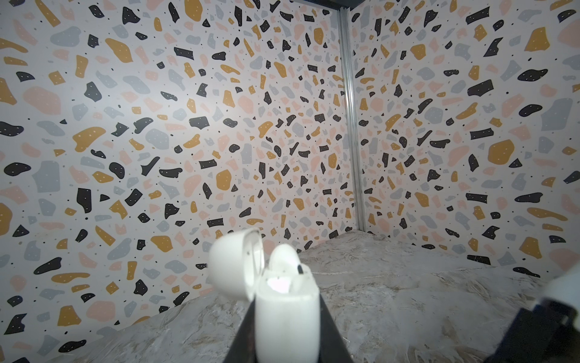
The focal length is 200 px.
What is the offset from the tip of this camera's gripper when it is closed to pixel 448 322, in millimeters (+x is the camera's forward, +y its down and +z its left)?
(332, 204, -341)

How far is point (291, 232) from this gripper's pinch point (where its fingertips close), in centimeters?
76.2

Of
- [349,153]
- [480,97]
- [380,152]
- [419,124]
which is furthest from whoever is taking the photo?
[349,153]

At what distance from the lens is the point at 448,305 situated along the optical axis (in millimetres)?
468

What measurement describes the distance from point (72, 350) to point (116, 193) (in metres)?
0.38

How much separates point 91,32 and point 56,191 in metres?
0.37

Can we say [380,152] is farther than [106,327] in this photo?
Yes

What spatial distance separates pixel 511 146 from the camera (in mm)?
566

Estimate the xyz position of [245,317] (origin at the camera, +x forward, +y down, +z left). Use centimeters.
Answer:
(7.8, 4.5, 1.6)

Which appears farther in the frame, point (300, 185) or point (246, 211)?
point (300, 185)

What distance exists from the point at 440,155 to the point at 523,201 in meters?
0.24

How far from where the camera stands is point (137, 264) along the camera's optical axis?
581 mm

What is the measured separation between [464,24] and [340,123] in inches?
18.44

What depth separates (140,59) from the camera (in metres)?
0.55

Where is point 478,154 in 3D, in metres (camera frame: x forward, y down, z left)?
(0.627, -0.108, -0.595)

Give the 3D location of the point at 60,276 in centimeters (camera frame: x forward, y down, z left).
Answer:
(50.0, 19.4, 55.7)

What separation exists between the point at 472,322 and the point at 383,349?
20.3 cm

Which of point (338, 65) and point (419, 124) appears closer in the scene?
point (419, 124)

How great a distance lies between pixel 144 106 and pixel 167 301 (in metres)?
0.54

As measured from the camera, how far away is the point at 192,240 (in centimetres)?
65.3

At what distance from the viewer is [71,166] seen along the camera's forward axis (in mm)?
498

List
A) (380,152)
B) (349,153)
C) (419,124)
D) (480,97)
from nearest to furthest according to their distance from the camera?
(480,97)
(419,124)
(380,152)
(349,153)

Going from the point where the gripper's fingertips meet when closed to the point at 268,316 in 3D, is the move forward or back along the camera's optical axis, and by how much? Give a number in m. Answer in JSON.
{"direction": "back", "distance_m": 0.036}

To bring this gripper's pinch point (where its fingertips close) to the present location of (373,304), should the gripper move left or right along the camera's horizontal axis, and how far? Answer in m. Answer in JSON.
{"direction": "right", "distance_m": 0.217}

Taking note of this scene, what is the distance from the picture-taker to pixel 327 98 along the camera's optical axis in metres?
0.89

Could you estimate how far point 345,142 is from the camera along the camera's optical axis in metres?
0.97

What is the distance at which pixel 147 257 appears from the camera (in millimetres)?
592
